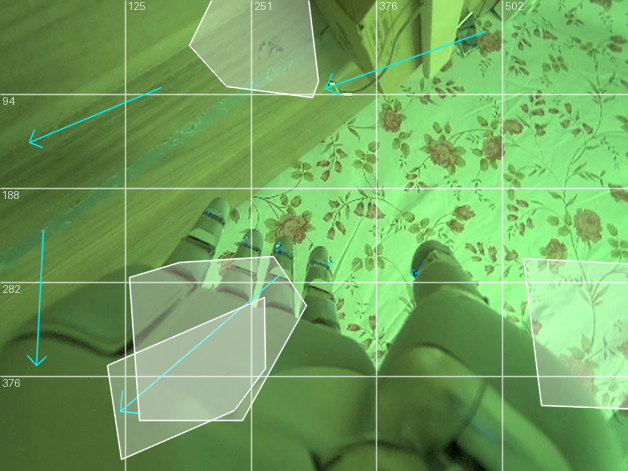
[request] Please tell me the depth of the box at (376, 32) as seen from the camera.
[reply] about 0.193 metres
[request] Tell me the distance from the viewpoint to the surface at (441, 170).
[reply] about 0.587 metres
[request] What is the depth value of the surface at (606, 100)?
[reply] about 0.674 metres
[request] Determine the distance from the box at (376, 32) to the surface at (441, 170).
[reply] about 0.444 metres
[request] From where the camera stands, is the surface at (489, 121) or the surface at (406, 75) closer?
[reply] the surface at (406, 75)
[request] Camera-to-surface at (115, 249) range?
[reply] about 0.306 metres
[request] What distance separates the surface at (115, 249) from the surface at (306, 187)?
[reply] about 0.324 metres
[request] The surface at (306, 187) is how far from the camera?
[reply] about 0.540 metres
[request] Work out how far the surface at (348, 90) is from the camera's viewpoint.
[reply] about 0.449 metres
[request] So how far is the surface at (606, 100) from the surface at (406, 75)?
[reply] about 0.639 metres
